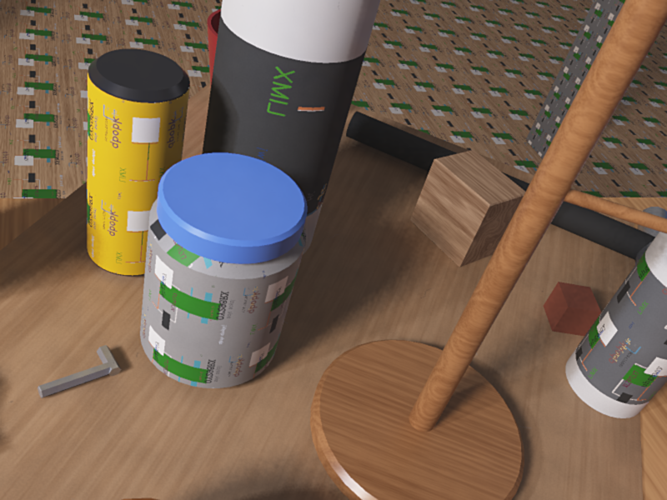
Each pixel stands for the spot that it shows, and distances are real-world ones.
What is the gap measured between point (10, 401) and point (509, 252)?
0.853 feet

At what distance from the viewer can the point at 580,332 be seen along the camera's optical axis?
492 mm

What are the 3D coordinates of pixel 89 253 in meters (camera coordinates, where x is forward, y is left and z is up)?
(0.430, 0.154, -0.002)

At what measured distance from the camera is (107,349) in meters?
0.379

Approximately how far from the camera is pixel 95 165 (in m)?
0.381

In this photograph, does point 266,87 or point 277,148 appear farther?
point 277,148

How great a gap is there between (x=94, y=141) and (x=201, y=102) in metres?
0.250

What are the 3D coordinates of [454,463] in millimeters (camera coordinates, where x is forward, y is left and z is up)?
(368, -66, -116)

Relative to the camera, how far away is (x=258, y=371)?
38.9 cm

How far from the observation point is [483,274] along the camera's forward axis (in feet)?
1.022

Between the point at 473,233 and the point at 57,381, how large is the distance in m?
0.297

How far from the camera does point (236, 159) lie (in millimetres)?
361

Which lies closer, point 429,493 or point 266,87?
point 429,493

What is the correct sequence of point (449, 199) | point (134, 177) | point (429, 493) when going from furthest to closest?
point (449, 199)
point (134, 177)
point (429, 493)

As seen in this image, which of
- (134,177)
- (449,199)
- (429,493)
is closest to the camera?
(429,493)

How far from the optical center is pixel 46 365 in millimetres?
370

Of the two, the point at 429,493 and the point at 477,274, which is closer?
the point at 429,493

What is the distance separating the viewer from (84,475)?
32.9cm

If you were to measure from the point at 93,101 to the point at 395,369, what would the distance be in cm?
22.8

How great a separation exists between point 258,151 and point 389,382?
0.158 metres

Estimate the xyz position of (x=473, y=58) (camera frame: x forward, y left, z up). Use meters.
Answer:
(2.822, -0.584, 0.795)

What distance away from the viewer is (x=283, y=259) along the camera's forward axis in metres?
0.336

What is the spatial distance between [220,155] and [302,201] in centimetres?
5.2
